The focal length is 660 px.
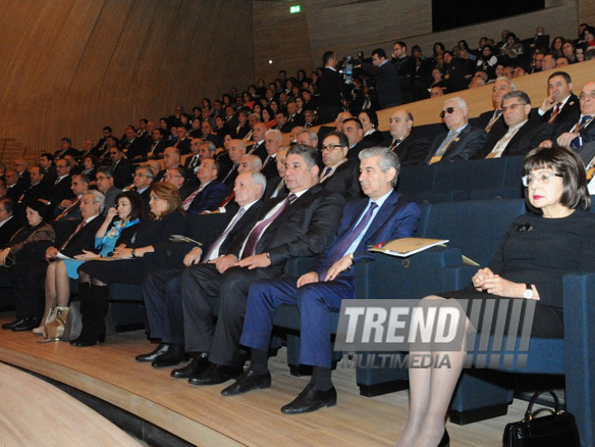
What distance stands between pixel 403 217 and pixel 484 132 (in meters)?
2.08

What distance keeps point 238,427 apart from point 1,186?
5443 millimetres

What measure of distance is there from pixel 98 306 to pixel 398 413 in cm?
204

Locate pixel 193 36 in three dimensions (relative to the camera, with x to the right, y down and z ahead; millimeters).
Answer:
(-2019, -3615, 12680)

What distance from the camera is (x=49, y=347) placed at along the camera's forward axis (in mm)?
3543

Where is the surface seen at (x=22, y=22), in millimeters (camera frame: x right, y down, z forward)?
(-4262, -3108, 10180)

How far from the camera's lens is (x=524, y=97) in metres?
4.12

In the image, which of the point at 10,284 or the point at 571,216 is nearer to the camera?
the point at 571,216

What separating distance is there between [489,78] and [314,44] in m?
5.72

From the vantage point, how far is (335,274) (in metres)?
2.45

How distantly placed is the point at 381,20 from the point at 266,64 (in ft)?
8.75

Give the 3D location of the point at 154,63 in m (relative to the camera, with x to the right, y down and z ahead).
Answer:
(-2.66, -2.97, 12.20)

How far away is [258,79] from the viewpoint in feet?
44.9

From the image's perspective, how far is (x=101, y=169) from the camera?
5195mm

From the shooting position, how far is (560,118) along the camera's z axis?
420 centimetres

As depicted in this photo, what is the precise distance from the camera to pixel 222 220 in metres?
3.50

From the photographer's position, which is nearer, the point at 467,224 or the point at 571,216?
the point at 571,216

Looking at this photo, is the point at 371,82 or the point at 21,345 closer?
the point at 21,345

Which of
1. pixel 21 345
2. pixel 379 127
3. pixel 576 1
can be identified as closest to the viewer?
pixel 21 345

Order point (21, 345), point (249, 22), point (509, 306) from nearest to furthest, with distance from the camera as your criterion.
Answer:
point (509, 306), point (21, 345), point (249, 22)

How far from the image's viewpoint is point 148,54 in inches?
475

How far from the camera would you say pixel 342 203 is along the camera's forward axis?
114 inches

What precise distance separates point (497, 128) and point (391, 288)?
8.05 feet
